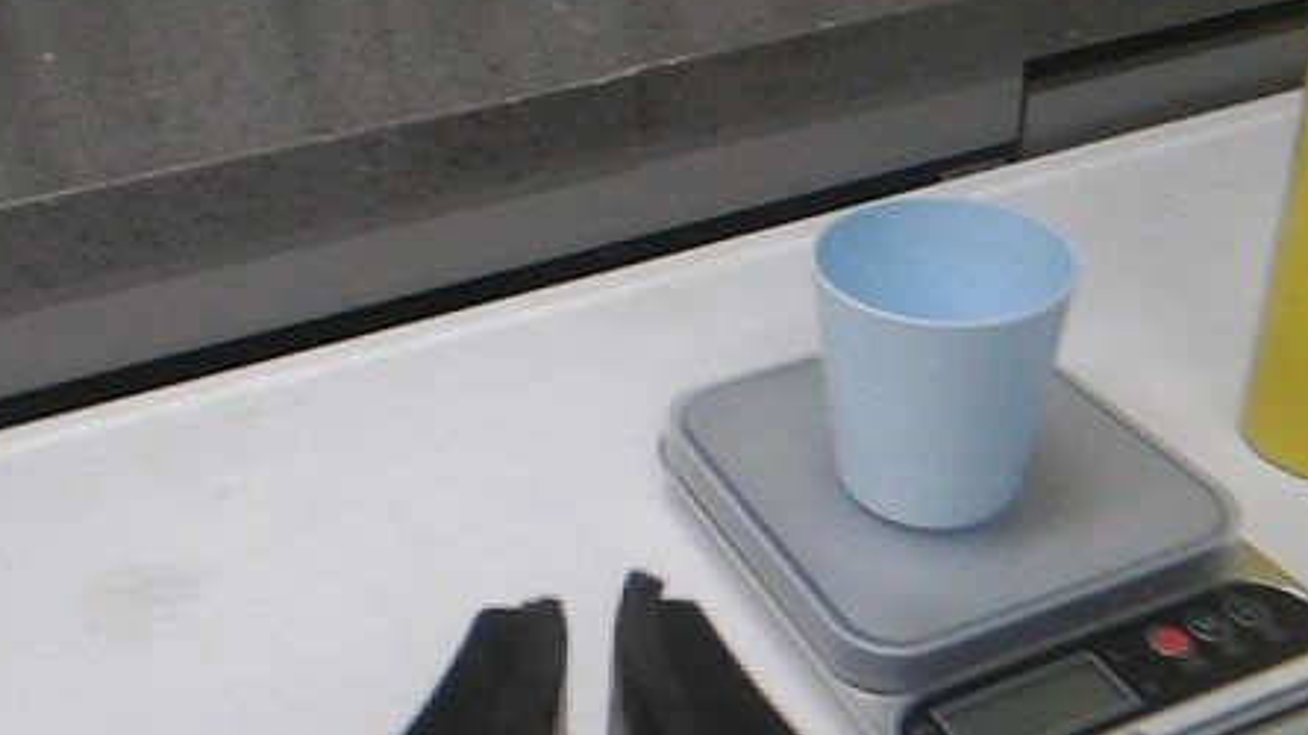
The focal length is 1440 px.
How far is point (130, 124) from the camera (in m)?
0.61
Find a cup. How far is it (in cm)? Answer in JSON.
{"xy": [944, 295], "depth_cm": 45.2}
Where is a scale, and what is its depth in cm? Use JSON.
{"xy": [1083, 657], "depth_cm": 41.9}
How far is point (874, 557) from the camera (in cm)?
43.9
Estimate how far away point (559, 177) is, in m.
0.65
